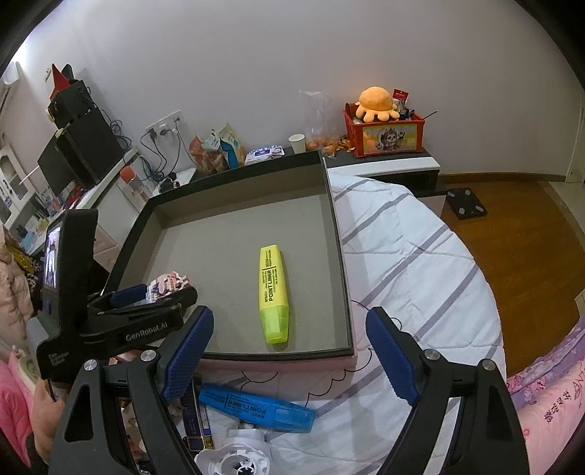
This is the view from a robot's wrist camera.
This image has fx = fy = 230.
The blue highlighter located at <256, 407> or the bed cover located at <402, 238>, farther from camera? Answer: the bed cover
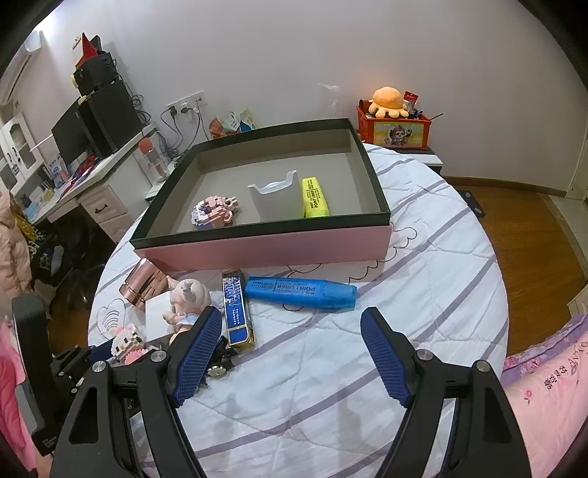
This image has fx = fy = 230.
The white desk located at <99, 188> or the pink box located at <265, 250>, farther from camera? Answer: the white desk
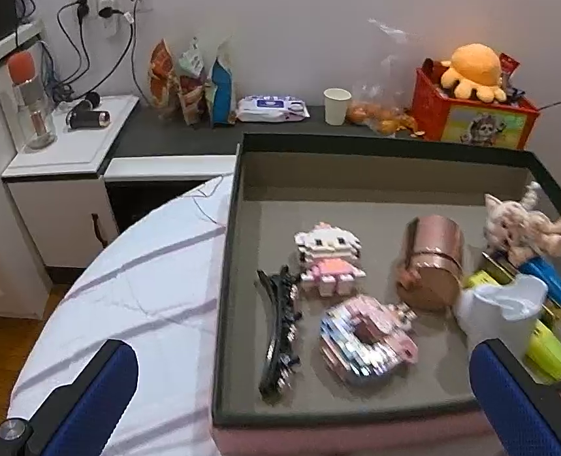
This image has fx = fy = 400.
The black hair clip located at <281, 332> or the spot at pixel <251, 96>, farther from camera? Answer: the spot at pixel <251, 96>
